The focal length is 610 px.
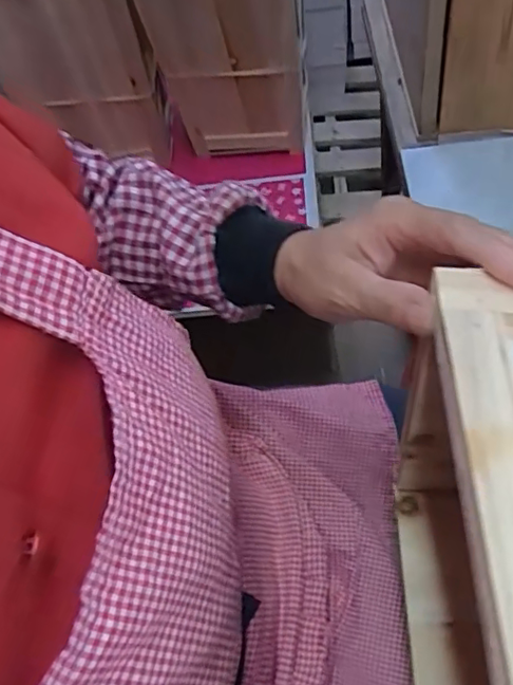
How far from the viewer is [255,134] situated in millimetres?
1113

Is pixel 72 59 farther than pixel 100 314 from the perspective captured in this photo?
Yes

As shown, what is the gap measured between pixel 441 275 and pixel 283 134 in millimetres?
915

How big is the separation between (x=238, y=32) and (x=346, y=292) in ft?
2.66

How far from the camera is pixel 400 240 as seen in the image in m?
0.30

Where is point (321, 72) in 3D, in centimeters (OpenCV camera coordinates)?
(19.2, -78.8, 175.3)

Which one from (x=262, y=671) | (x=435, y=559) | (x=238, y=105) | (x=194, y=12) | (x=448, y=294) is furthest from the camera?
(x=238, y=105)

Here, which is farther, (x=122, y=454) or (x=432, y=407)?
(x=432, y=407)

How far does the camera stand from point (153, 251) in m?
0.40

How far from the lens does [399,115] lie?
0.74m

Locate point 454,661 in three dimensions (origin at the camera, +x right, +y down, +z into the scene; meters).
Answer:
(0.124, 0.197, 0.377)

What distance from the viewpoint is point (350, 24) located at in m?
1.80

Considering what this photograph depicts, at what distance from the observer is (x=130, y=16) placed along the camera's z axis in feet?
3.10

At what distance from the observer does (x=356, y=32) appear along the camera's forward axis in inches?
69.39

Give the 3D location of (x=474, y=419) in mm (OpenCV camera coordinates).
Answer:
(82, 29, 224)

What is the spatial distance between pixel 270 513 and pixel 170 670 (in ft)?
0.87

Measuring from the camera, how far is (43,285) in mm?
243

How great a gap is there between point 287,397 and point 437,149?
338 millimetres

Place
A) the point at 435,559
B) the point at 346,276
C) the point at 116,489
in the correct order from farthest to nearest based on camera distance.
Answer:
1. the point at 435,559
2. the point at 346,276
3. the point at 116,489

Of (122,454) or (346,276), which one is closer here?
(122,454)

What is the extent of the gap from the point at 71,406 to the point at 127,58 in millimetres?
910

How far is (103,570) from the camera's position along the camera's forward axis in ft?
0.72

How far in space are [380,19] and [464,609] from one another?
0.83 m
